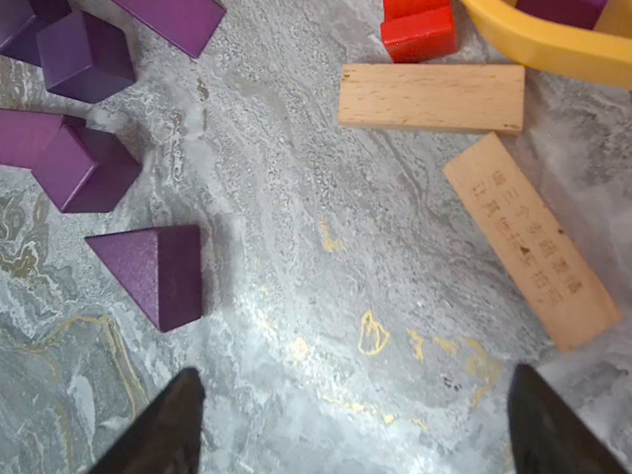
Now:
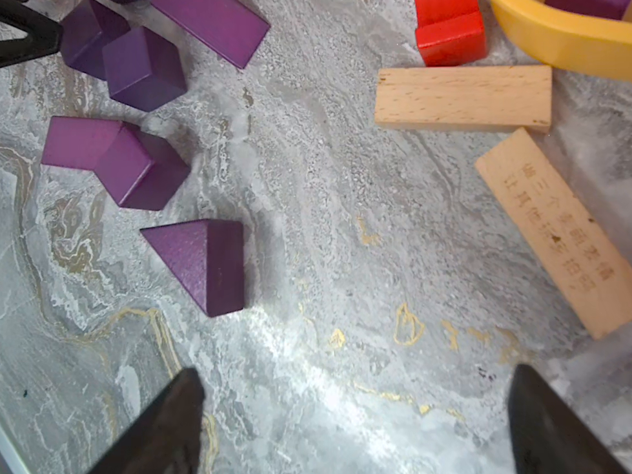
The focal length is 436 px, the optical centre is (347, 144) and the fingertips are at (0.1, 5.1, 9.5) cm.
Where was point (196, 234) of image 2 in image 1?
[146, 244]
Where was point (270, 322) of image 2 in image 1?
[229, 331]
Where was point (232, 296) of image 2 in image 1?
[188, 306]
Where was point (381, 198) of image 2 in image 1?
[346, 202]
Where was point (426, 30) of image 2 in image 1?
[392, 24]
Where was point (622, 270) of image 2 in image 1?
[590, 284]
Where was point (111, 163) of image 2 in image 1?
[51, 163]
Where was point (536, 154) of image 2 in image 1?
[506, 161]
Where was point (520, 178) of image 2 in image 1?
[490, 186]
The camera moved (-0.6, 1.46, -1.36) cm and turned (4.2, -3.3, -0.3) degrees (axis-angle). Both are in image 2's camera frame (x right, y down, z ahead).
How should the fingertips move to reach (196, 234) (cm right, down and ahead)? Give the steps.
Match in image 1: (146, 244)
Lens distortion: small
With the camera's turn undone = (146, 244) rotated by (-4.2, 3.3, 0.3) degrees = (172, 274)
Shift in y = 274 - 234 = 40 px
Pixels from centre = 274 - 144 = 130 px
Depth = (focal length × move down - pixels from centre × move ahead) / shift = (436 × 1.46 - 130 × (-1.36)) / 40 = (636.56 - (-176.8)) / 40 = 813.36 / 40 = 20.3 cm
Right of the camera ≈ -7.1 cm
Down from the camera ≈ 3.9 cm
Offset = (right, down, depth) - fingertips = (-7.1, 3.9, 20.3) - (0.1, 5.1, 9.5) = (-7.2, -1.2, 10.8) cm
Would closing now pinch that exact spot? no
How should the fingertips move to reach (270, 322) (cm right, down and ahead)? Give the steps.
Match in image 1: (229, 331)
Lens distortion: small
With the camera's turn undone = (229, 331) rotated by (-4.2, 3.3, 0.3) degrees = (251, 367)
Shift in y = 367 - 322 = 45 px
Pixels from centre = 367 - 144 = 223 px
Depth = (focal length × move down - pixels from centre × move ahead) / shift = (436 × 1.46 - 223 × (-1.36)) / 45 = (636.56 - (-303.28)) / 45 = 939.84 / 45 = 20.9 cm
Right of the camera ≈ -3.7 cm
Down from the camera ≈ 8.0 cm
Offset = (right, down, depth) - fingertips = (-3.7, 8.0, 20.9) - (0.1, 5.1, 9.5) = (-3.8, 2.9, 11.4) cm
Would closing now pinch that exact spot? no
